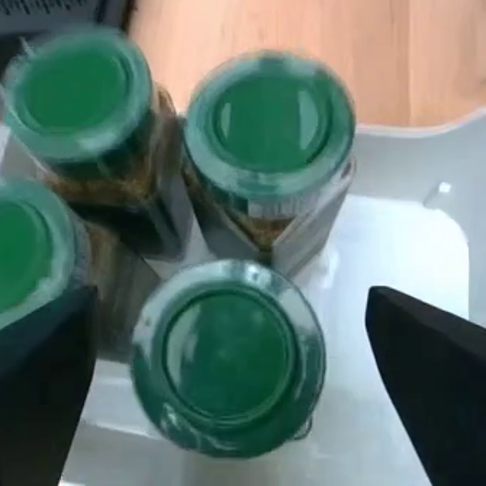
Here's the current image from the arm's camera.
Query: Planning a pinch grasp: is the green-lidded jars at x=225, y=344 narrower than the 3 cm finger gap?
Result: no
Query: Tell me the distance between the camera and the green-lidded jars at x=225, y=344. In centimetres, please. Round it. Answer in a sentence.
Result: That's 10 cm.
